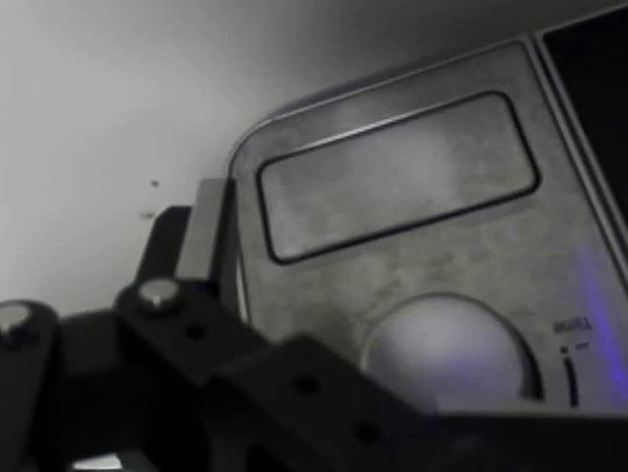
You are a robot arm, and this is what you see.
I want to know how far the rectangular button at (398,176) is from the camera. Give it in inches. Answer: Roughly 7 inches from the viewpoint.
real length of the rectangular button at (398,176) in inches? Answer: 2 inches.
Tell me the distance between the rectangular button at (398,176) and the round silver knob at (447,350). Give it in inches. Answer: Around 2 inches.
